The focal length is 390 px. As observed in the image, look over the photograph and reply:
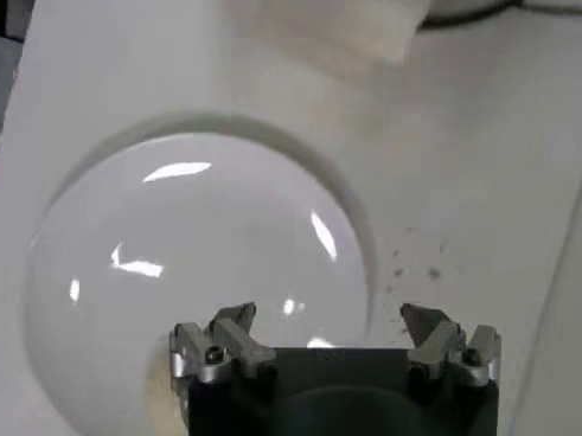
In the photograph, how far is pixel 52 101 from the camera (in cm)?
36.8

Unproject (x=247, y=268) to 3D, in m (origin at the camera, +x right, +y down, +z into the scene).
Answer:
(-0.044, 0.051, 0.392)

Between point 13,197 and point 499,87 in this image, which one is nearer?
point 13,197

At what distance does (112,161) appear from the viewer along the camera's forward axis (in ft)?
1.151

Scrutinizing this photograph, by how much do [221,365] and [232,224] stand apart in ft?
0.818

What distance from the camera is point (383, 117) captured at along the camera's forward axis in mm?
404

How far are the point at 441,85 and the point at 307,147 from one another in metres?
0.161

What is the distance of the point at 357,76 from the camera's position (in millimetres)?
398

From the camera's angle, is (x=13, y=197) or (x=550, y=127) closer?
(x=13, y=197)

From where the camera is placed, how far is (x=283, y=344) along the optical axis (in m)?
0.401

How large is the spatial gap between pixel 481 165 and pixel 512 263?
4.70 inches

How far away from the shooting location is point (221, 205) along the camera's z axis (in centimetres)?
38.1

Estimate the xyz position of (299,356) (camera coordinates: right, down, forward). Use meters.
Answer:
(0.004, 0.057, 0.160)

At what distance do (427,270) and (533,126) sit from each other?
20.5cm

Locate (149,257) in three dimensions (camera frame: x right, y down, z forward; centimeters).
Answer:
(-13.5, 3.8, 37.9)

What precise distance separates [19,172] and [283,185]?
24.3 centimetres

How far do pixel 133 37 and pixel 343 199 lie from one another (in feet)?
0.836

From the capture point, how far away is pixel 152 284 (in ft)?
1.253

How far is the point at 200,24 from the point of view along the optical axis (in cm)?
37.8

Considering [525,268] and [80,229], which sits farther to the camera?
[525,268]

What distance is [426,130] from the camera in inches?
16.13
